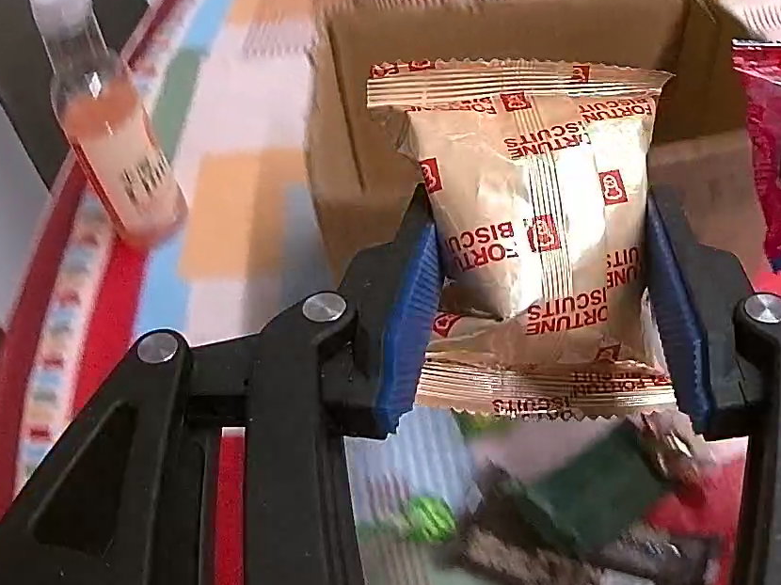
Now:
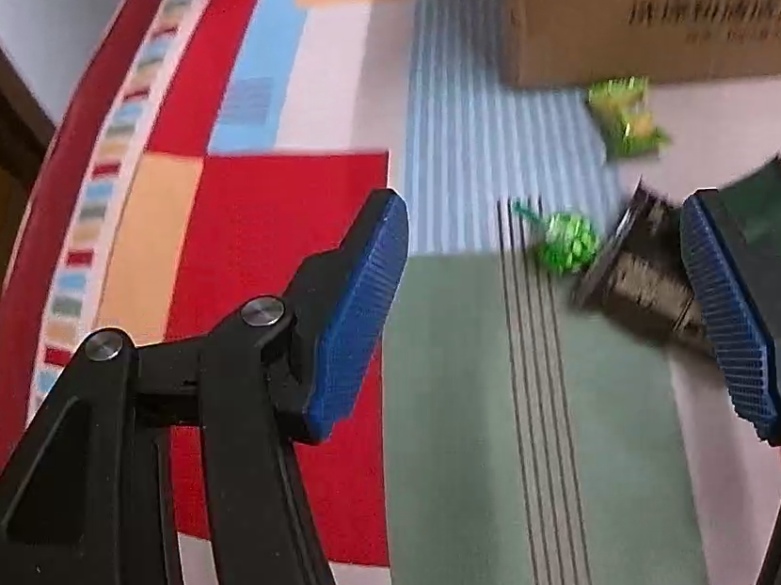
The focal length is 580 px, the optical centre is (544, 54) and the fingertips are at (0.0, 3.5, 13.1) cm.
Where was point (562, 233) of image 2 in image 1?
[424, 512]
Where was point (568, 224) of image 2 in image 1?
[429, 504]
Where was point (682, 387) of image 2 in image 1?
out of view
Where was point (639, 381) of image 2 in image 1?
out of view
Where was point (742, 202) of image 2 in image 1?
[588, 468]
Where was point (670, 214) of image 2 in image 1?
[515, 485]
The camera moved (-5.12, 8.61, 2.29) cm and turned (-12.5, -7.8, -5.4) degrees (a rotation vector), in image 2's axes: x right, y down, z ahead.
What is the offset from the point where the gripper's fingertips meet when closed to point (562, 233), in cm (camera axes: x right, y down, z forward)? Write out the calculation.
Match in image 1: (424, 512)
Lens distortion: too large to triangulate
Depth by eye ≈ 21.6 cm
Right of the camera ≈ 0.7 cm
Down from the camera ≈ 6.9 cm
From the fingertips = (right, down, depth) - fingertips = (0.7, 6.9, 21.6) - (0.0, 3.5, 13.1) = (0.7, 3.4, 8.5) cm
If I closed now, would that point be between the fingertips? no
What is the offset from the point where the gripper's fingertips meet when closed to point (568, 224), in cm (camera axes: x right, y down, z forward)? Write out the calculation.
Match in image 1: (429, 504)
Lens distortion: too large to triangulate
Depth by eye ≈ 22.0 cm
Right of the camera ≈ 0.9 cm
Down from the camera ≈ 6.7 cm
From the fingertips = (right, down, depth) - fingertips = (0.9, 6.7, 22.0) - (0.0, 3.5, 13.1) = (0.9, 3.2, 8.9) cm
If I closed now, would that point be between the fingertips? no
